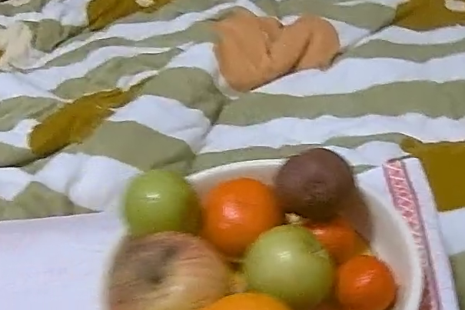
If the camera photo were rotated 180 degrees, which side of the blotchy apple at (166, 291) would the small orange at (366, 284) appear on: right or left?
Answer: Left
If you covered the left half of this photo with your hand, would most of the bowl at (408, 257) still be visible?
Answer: Yes
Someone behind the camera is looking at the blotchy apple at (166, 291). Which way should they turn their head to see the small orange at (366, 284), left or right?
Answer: Right
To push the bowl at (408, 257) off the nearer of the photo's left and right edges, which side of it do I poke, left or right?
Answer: Left
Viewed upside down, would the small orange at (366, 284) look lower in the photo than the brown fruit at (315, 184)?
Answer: No
